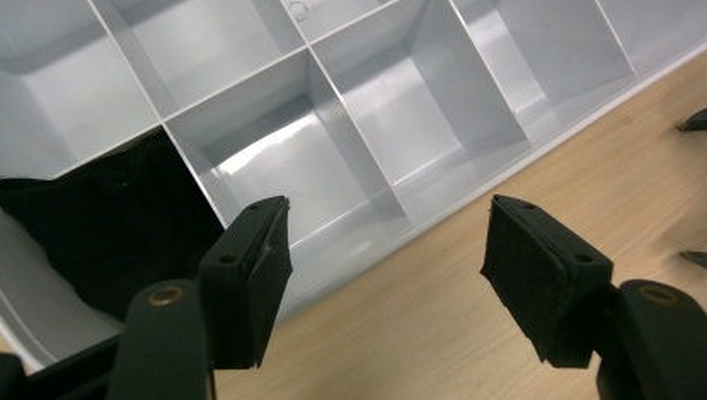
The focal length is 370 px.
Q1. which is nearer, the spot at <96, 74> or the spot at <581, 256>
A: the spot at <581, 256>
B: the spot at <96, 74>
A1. A: the spot at <581, 256>

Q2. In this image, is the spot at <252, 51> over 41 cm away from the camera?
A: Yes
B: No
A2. B: No

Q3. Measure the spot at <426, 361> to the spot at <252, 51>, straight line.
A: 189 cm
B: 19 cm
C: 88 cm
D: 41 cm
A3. B: 19 cm

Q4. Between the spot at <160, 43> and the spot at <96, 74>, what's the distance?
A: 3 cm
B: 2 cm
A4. A: 3 cm

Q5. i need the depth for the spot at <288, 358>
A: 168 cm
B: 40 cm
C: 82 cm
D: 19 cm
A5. D: 19 cm

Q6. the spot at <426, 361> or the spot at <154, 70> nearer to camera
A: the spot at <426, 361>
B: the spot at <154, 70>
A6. B: the spot at <154, 70>

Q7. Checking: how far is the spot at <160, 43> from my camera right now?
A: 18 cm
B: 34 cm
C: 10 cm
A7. A: 18 cm

